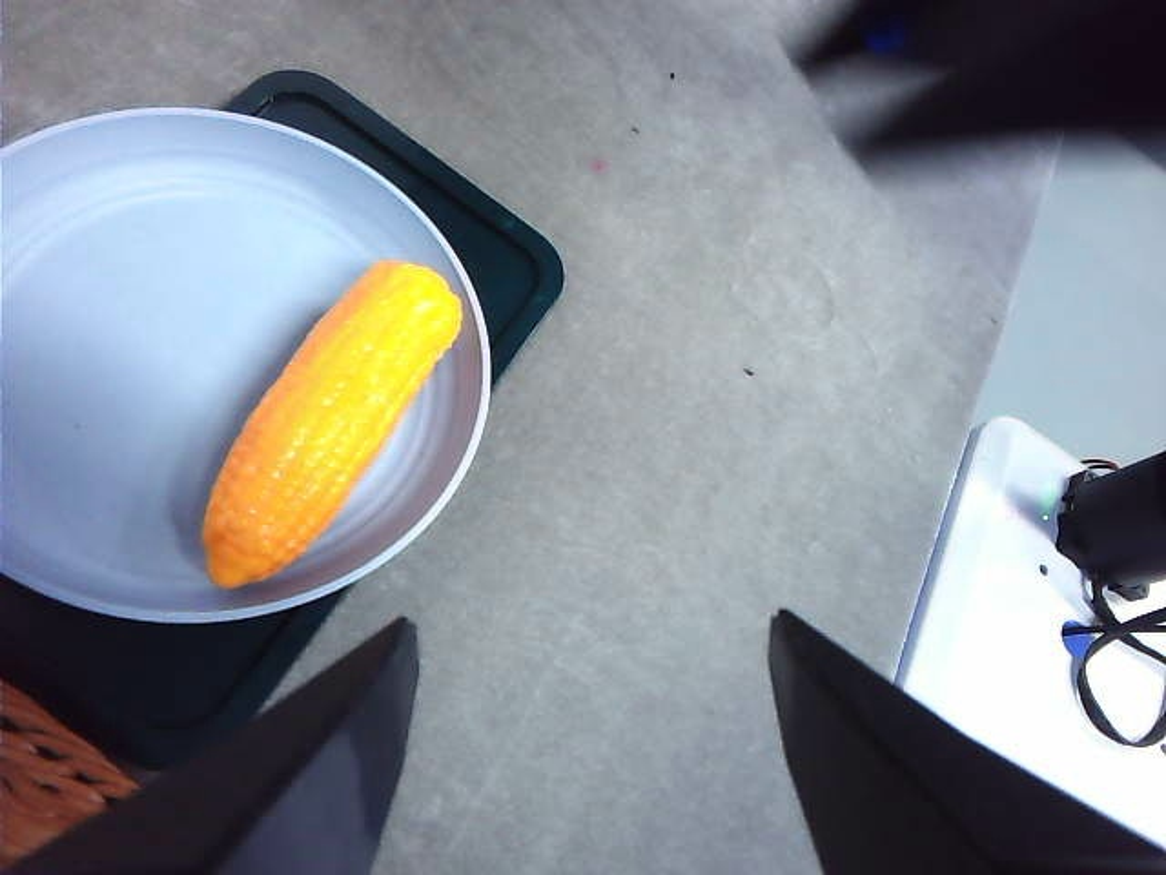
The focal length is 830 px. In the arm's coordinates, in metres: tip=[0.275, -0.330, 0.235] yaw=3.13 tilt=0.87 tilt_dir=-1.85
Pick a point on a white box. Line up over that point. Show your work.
White box: at (1021, 622)
Where the gripper would land: (429, 771)
Error right in the picture ≈ 0.296 m
Error up in the picture ≈ 0.079 m
Picture right, in the arm's axes = (cos(yaw), sin(yaw)) = (cos(3.13), sin(3.13)) = (-1.000, 0.012)
Picture up, in the arm's axes = (-sin(yaw), cos(yaw)) = (-0.012, -1.000)
Move = error right * picture right + error up * picture up = 0.296 * (-1.000, 0.012) + 0.079 * (-0.012, -1.000) = (-0.297, -0.075) m
Target = tip + move = (0.275, -0.330) + (-0.297, -0.075) = (-0.022, -0.405) m
Length of the move = sqrt((-0.297)^2 + (-0.075)^2) = 0.306 m
Lined up to begin with (within 0.02 m)? 0.306 >= 0.02, so no
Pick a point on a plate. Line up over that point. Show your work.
Plate: at (108, 237)
Where the gripper would land: (429, 771)
Error right in the picture ≈ -0.145 m
Error up in the picture ≈ 0.188 m
Picture right, in the arm's axes = (cos(yaw), sin(yaw)) = (cos(3.13), sin(3.13)) = (-1.000, 0.012)
Picture up, in the arm's axes = (-sin(yaw), cos(yaw)) = (-0.012, -1.000)
Move = error right * picture right + error up * picture up = -0.145 * (-1.000, 0.012) + 0.188 * (-0.012, -1.000) = (0.143, -0.190) m
Target = tip + move = (0.275, -0.330) + (0.143, -0.190) = (0.418, -0.520) m
Length of the move = sqrt(0.143^2 + (-0.190)^2) = 0.238 m
Lined up to begin with (within 0.02 m)? 0.238 >= 0.02, so no
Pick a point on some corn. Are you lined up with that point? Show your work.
Corn: at (330, 418)
Where the gripper would land: (429, 771)
Error right in the picture ≈ -0.051 m
Error up in the picture ≈ 0.108 m
Picture right, in the arm's axes = (cos(yaw), sin(yaw)) = (cos(3.13), sin(3.13)) = (-1.000, 0.012)
Picture up, in the arm's axes = (-sin(yaw), cos(yaw)) = (-0.012, -1.000)
Move = error right * picture right + error up * picture up = -0.051 * (-1.000, 0.012) + 0.108 * (-0.012, -1.000) = (0.050, -0.109) m
Target = tip + move = (0.275, -0.330) + (0.050, -0.109) = (0.325, -0.439) m
Length of the move = sqrt(0.050^2 + (-0.109)^2) = 0.120 m
Lined up (within 0.02 m)? 0.120 >= 0.02, so no
